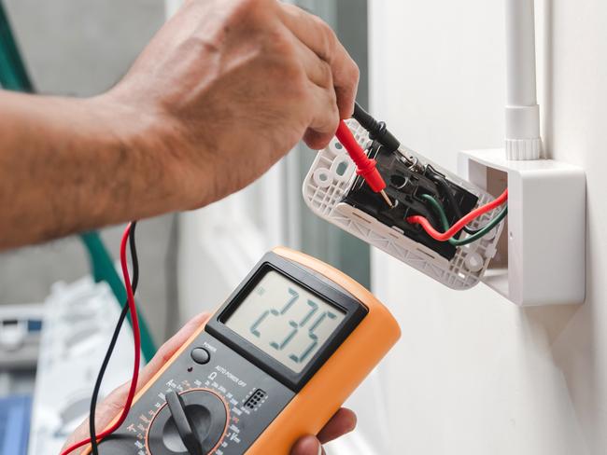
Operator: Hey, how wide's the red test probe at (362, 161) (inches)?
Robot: 0.3
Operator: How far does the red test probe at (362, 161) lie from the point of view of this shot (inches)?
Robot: 27.4
